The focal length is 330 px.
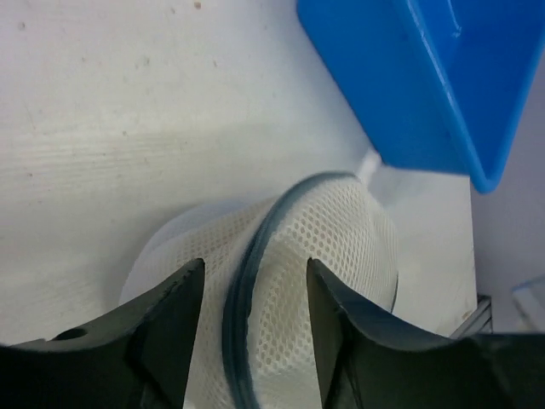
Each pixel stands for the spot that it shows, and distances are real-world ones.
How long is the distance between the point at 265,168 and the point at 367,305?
0.239 m

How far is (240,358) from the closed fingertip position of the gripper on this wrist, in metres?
0.040

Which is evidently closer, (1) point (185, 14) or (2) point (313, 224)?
(2) point (313, 224)

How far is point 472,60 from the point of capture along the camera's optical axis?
1.700ft

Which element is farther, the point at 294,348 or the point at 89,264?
the point at 89,264

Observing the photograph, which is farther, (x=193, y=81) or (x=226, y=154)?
(x=226, y=154)

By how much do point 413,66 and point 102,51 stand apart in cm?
25.0

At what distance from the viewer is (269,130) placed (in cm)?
32.1

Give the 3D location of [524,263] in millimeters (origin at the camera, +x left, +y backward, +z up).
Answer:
(-476, -635, -109)

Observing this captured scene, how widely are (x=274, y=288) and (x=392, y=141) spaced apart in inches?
11.73

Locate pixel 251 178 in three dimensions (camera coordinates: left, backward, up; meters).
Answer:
(0.025, -0.309, 0.027)

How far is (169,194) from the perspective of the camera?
26.1cm

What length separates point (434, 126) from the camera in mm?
330

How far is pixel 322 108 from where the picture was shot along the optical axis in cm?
36.8

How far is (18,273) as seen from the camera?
20.1cm

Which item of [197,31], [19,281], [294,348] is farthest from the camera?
[197,31]

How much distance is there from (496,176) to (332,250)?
0.288 m

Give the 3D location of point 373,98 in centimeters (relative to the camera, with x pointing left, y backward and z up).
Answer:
(-10.3, -35.8, 11.8)

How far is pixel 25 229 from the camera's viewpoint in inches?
7.99

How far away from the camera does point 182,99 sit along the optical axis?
266mm

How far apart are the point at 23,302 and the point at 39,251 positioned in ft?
0.104

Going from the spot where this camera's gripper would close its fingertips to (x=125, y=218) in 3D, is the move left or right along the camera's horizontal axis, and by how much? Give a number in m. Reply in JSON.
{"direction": "left", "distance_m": 0.103}

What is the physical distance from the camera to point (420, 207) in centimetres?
50.8

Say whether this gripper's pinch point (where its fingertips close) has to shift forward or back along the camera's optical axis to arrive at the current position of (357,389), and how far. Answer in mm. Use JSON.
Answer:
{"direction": "back", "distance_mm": 85}

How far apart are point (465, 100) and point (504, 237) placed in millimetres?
334

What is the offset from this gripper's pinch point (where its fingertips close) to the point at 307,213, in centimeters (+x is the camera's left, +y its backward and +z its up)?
(-2.4, -2.5, 2.1)

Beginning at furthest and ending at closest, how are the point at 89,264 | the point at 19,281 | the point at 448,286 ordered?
the point at 448,286 → the point at 89,264 → the point at 19,281
